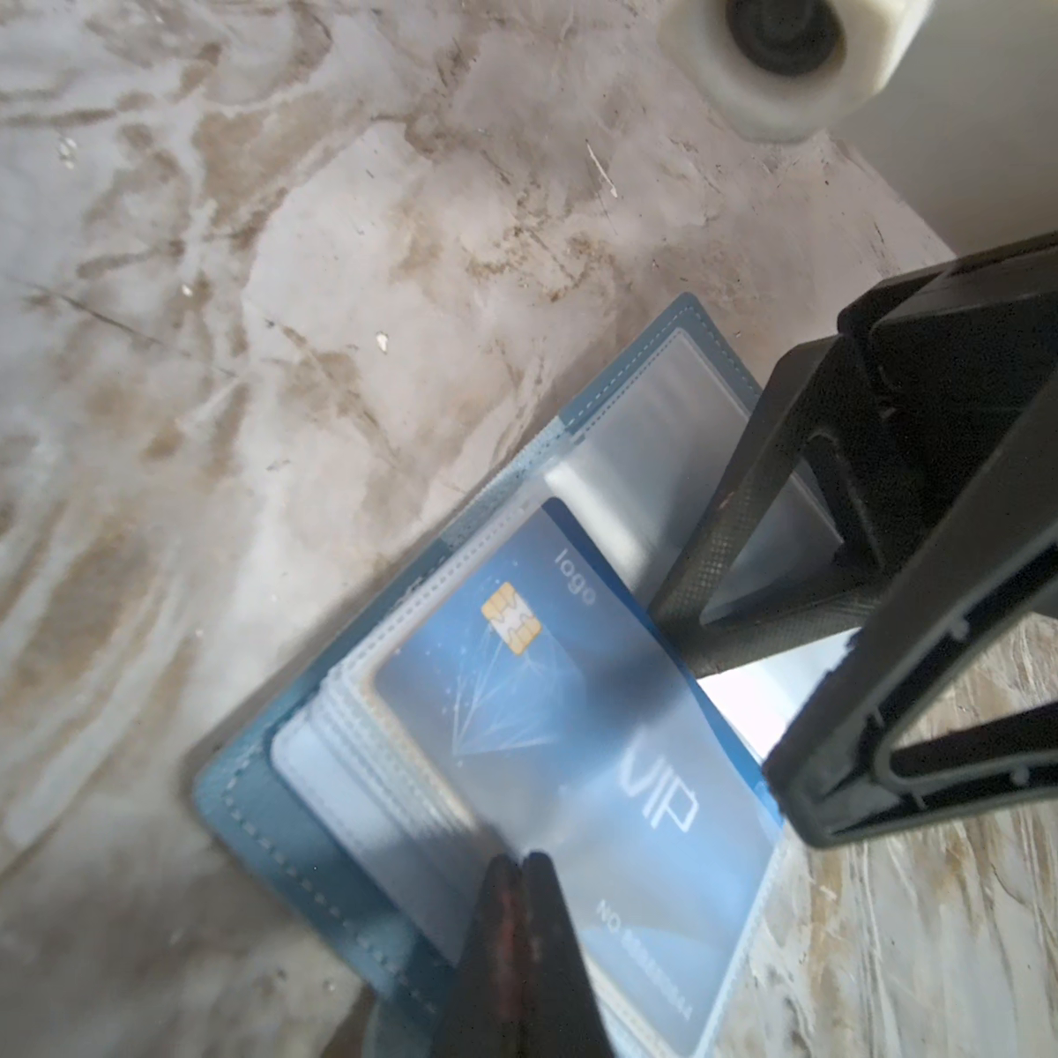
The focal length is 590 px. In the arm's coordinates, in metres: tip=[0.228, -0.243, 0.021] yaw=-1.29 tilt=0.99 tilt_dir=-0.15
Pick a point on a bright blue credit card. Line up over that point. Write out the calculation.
Bright blue credit card: at (553, 716)
Spot straight below the gripper: (489, 881)
Offset right in the picture ≈ 0.006 m
Offset up in the picture ≈ 0.025 m
Picture right, in the arm's axes = (cos(yaw), sin(yaw)) = (cos(-1.29), sin(-1.29)) = (0.277, -0.961)
Picture up, in the arm's axes = (-sin(yaw), cos(yaw)) = (0.961, 0.277)
Move = offset right × picture right + offset up × picture up = 0.006 × (0.277, -0.961) + 0.025 × (0.961, 0.277) = (0.026, 0.001) m
Goal = tip + move = (0.228, -0.243) + (0.026, 0.001) = (0.254, -0.242) m
Distance to move = √(0.026² + 0.001²) = 0.026 m
Lined up already (within 0.02 m)? 0.026 ≥ 0.02, so no
